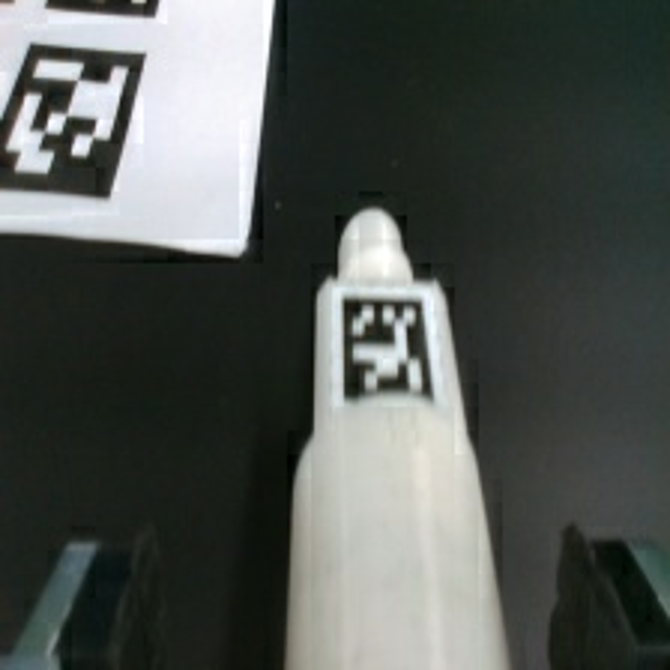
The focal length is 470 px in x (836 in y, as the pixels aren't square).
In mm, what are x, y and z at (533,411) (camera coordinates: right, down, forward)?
(57, 14, 139)

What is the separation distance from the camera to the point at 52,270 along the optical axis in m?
0.15

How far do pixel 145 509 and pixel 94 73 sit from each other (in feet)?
0.37

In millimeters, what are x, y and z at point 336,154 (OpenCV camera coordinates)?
(-1, -37, 176)

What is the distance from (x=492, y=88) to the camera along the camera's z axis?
192 millimetres

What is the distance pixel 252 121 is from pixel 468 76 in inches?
3.45

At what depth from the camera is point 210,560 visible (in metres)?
0.12

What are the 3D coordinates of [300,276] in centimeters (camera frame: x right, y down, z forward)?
(-1.3, -1.0, 15.5)

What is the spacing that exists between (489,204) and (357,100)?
5.6cm

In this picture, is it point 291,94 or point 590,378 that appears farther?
point 291,94

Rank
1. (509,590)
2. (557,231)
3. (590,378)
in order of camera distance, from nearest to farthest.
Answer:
(509,590) < (590,378) < (557,231)

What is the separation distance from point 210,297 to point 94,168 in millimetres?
56

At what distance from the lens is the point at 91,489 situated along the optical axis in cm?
12.5

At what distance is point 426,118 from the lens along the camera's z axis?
0.602 feet

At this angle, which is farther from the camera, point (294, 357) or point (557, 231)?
point (557, 231)

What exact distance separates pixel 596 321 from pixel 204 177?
0.440 feet

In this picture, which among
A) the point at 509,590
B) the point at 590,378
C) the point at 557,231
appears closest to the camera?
the point at 509,590

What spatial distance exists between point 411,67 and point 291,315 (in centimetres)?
8.6

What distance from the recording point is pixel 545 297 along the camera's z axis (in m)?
0.15

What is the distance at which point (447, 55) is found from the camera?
19.8 centimetres

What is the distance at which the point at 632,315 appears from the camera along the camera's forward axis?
6.02 inches

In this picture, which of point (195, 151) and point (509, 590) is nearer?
point (509, 590)

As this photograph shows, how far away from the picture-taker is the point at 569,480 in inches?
5.19
